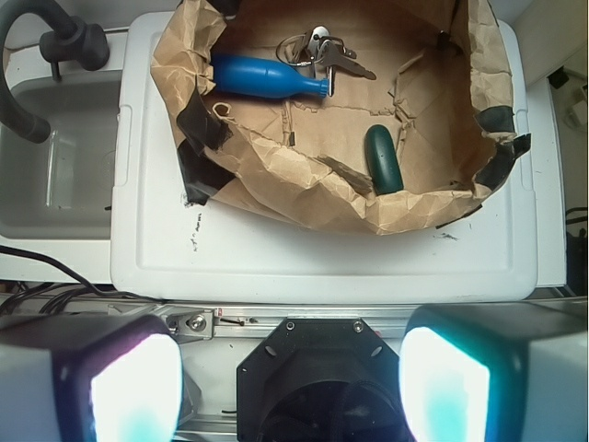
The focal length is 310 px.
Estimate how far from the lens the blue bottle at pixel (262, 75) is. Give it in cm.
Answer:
29.0
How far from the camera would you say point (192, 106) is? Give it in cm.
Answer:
20.4
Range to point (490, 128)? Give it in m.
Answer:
0.212
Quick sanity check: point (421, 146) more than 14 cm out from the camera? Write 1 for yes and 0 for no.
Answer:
1
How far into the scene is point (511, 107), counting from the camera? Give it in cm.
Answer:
20.6
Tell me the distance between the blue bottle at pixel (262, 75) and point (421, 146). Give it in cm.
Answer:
17.5
